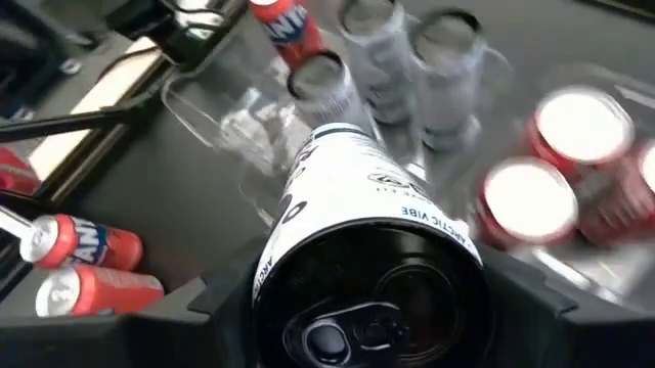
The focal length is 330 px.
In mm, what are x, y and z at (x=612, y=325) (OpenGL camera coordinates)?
(31, -15, -36)

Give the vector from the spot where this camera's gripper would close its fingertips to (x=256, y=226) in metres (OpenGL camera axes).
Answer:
(-0.106, -0.035, -0.334)

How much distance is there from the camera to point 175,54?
55.8 centimetres

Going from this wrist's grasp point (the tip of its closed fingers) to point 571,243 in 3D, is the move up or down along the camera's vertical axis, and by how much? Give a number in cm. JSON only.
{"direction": "down", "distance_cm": 3.9}

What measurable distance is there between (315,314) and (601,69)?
469 mm

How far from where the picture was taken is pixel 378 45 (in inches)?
11.64

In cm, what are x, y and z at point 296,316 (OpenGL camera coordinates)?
(-0.7, -2.7, -6.8)

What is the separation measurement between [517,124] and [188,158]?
1.513ft

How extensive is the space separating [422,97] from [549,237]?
0.157 m

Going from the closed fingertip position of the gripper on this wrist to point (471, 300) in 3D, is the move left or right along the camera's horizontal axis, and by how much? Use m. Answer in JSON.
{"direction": "right", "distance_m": 0.019}

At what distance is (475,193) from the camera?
373mm

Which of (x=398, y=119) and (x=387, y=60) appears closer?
(x=387, y=60)

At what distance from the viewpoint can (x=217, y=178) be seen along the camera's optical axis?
0.490 m

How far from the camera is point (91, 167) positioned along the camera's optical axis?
1.845 feet

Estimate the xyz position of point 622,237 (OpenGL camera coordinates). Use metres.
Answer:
(0.243, -0.042, -0.271)

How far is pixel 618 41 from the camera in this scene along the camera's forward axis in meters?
0.381

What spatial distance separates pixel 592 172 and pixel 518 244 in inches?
2.95

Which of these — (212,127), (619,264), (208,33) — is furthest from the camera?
(208,33)

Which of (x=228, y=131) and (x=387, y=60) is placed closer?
(x=387, y=60)

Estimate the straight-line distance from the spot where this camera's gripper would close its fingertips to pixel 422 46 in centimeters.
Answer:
21.4

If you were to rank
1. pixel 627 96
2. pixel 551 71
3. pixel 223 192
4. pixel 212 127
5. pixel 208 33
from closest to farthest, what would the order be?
1. pixel 627 96
2. pixel 551 71
3. pixel 223 192
4. pixel 212 127
5. pixel 208 33

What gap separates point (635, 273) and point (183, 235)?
519 millimetres

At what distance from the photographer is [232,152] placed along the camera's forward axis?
498 mm

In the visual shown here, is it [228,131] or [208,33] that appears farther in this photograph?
[208,33]

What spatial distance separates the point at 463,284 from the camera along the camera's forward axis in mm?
69

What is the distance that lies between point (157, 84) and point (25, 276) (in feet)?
1.269

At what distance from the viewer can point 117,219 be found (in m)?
0.524
